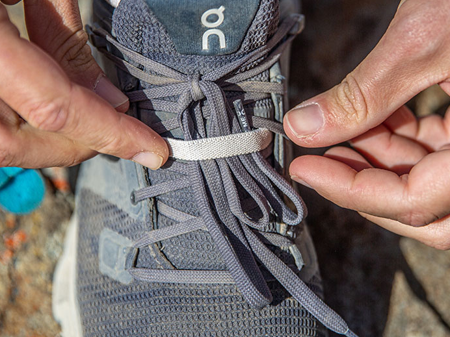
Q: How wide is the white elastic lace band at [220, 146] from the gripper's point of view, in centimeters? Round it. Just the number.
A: 1
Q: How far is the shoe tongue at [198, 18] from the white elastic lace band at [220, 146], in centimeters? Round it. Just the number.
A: 6
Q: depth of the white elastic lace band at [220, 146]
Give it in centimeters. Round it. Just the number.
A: 29
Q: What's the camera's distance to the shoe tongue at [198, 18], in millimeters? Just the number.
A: 274
